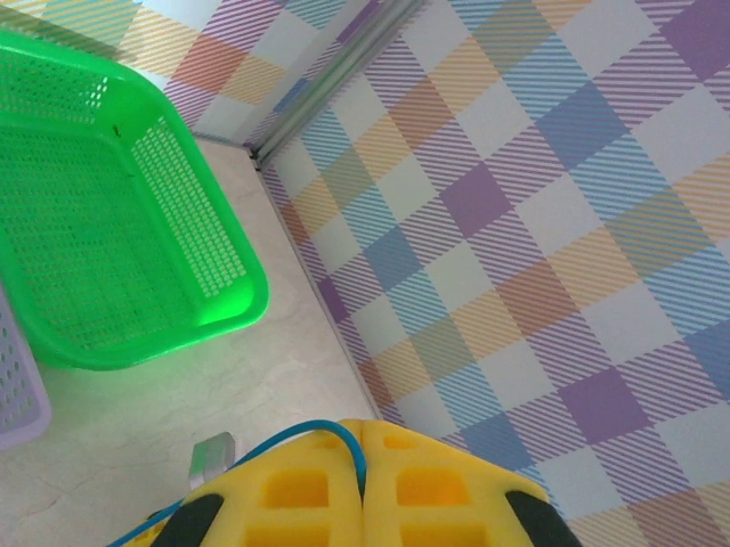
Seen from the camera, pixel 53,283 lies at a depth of 0.451 metres.
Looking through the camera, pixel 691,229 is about 0.554 metres away.
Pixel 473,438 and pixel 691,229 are 0.431 metres apart.
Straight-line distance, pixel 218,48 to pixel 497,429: 0.717 metres.
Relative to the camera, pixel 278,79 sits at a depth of 0.769 metres.
